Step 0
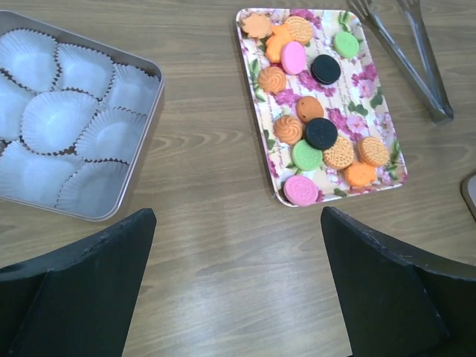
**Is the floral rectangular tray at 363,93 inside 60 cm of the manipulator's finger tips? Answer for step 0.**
Yes.

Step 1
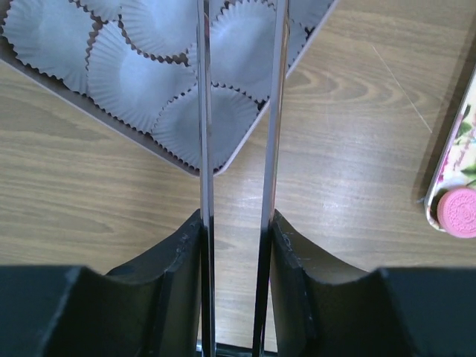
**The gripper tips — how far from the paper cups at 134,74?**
14.0 cm.

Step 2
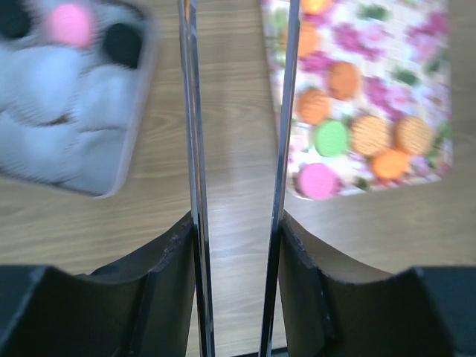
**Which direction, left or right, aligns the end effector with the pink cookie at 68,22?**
Left.

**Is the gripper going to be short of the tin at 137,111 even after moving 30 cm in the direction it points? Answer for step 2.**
No.

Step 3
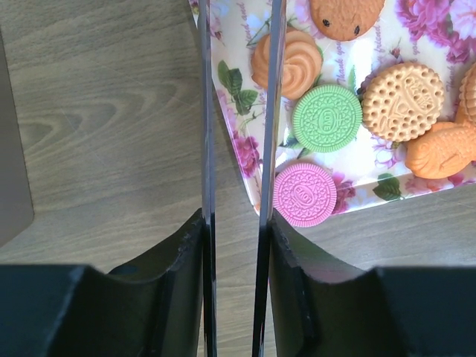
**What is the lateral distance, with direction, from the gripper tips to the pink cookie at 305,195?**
Right 4.6 cm.

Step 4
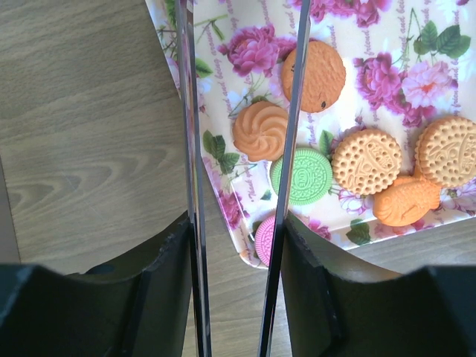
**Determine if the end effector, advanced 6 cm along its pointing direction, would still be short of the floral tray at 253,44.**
Yes.

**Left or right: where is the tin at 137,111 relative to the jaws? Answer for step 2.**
Left.

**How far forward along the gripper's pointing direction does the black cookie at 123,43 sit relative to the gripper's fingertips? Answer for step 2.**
21.0 cm.

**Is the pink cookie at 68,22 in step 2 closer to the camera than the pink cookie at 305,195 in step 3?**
No.

